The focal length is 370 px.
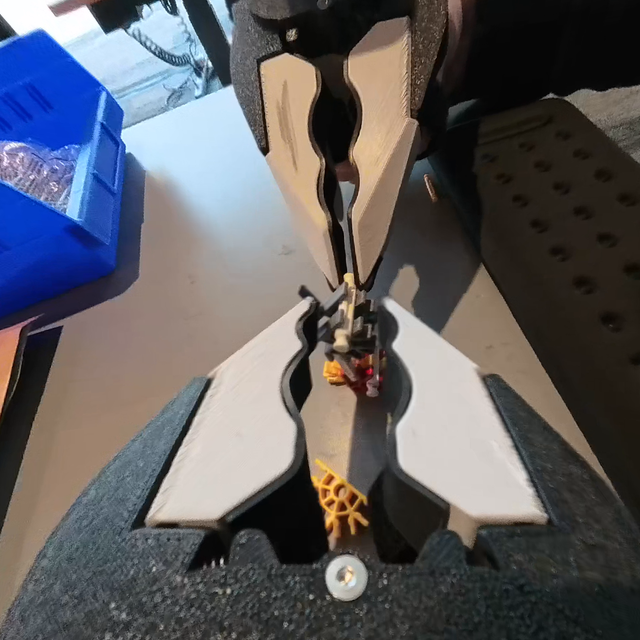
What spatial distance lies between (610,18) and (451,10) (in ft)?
0.331

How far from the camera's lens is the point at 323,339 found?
14.3 cm

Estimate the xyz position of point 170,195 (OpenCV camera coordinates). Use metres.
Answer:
(-0.131, -0.111, 0.353)

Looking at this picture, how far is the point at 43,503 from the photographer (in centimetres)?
22.2

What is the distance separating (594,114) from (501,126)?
1.401 metres

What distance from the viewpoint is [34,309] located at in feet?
1.065

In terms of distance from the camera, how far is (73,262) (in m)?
0.299

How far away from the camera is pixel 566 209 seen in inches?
7.42

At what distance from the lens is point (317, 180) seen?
14.9 cm

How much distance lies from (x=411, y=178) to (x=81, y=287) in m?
0.275

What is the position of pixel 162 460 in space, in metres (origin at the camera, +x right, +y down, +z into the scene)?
(-0.030, 0.028, 0.074)

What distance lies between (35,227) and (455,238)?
0.897ft

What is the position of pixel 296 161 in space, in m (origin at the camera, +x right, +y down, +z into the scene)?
(-0.008, -0.063, 0.153)

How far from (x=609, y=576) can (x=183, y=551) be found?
65 mm

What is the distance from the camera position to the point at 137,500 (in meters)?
0.067

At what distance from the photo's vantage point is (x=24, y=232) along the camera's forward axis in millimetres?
268

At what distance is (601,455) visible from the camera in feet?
0.460

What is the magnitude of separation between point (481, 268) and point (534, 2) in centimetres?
14.7
